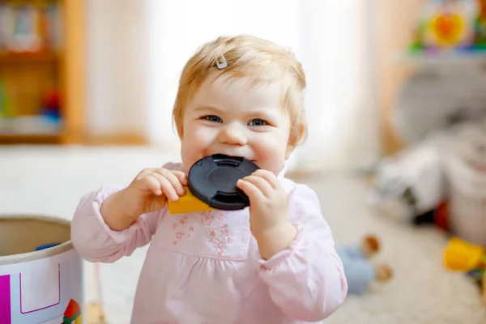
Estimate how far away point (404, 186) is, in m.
1.817
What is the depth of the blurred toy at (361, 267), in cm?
133.6
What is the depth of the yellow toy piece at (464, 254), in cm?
138.9
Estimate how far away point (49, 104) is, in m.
3.156
